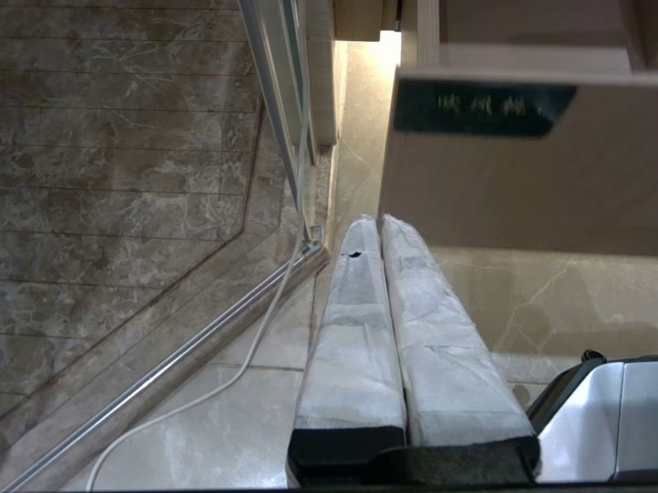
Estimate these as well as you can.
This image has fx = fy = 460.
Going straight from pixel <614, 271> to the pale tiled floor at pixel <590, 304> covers 6.6 cm.
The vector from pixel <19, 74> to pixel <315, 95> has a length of 58.4 cm.
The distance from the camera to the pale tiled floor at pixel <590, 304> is 63.2 cm.
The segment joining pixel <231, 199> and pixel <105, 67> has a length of 36.3 cm.
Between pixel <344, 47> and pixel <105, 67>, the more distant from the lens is pixel <105, 67>.
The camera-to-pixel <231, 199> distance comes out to 69.8 cm.
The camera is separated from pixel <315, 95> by 59.1 cm.
